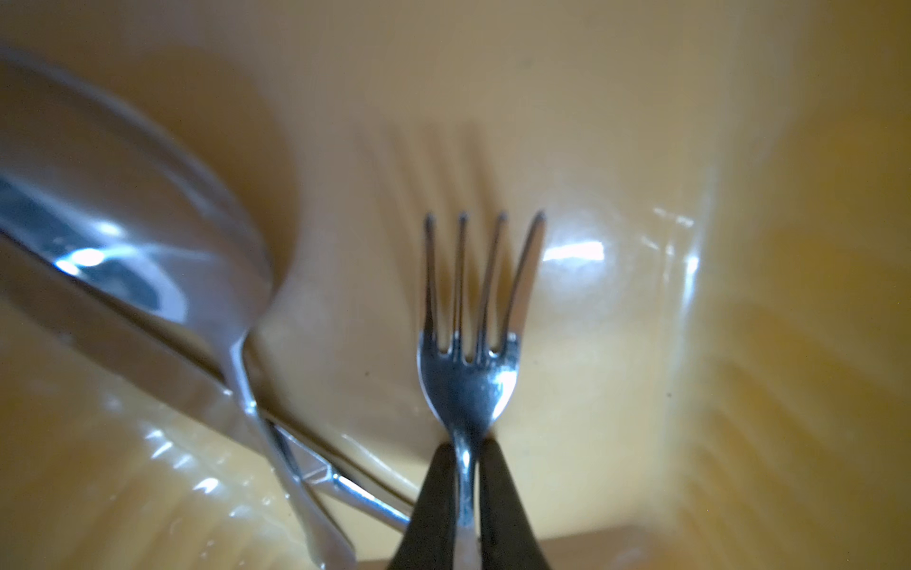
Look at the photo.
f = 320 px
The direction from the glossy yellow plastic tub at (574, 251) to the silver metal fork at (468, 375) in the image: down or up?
down
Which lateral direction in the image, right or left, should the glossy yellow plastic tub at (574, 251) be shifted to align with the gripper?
left
